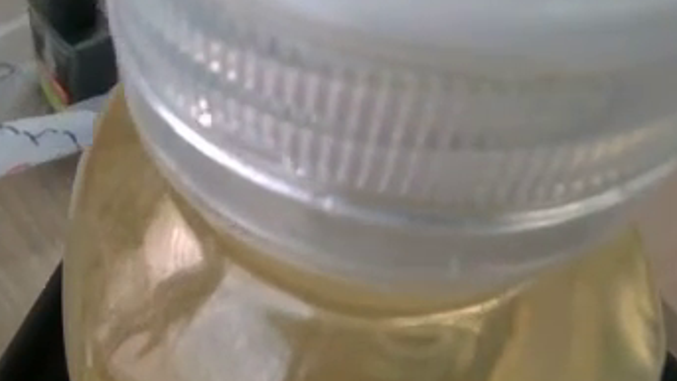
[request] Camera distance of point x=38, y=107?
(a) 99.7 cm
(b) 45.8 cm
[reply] (b) 45.8 cm
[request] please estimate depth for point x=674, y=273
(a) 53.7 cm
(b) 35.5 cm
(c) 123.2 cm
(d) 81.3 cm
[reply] (a) 53.7 cm
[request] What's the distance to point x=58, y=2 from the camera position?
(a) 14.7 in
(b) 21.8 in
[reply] (a) 14.7 in
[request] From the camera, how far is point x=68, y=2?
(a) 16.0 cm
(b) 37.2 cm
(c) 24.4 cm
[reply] (b) 37.2 cm
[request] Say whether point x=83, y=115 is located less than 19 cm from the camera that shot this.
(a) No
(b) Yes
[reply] (a) No
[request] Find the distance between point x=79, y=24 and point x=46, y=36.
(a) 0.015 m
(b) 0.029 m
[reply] (b) 0.029 m
